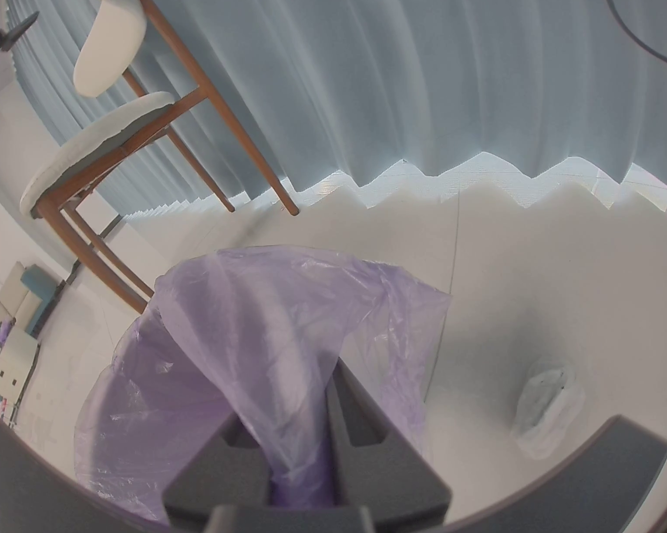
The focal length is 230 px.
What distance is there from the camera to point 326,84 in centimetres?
34.5

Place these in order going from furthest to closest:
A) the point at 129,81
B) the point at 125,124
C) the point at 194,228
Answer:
the point at 194,228 > the point at 129,81 > the point at 125,124

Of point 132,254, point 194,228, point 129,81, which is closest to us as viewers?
point 129,81

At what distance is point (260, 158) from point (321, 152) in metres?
0.183

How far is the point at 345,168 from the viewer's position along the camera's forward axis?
539 millimetres

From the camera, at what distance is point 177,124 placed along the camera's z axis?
54.0cm

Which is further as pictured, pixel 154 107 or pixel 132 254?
pixel 132 254

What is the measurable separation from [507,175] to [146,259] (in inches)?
55.22

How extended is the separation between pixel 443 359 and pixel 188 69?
0.670 m

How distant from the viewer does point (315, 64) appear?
1.026 ft

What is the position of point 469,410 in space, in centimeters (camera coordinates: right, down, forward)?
(16.3, 17.2, 22.3)

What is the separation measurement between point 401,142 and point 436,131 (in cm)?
12.8

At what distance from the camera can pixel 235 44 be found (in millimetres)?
327

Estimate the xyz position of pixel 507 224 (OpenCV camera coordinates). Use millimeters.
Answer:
(316, -68, 348)

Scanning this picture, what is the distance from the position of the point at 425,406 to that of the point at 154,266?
3.417ft

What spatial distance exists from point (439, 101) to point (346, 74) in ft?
0.606

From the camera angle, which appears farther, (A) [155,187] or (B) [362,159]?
(A) [155,187]

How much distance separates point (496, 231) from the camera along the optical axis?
0.350 metres

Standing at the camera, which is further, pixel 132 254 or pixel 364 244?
pixel 132 254

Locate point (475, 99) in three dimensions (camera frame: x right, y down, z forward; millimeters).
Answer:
(292, -319, 335)

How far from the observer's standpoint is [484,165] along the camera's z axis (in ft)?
1.441

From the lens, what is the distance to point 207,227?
2.592 ft

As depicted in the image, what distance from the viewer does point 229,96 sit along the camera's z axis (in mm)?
428
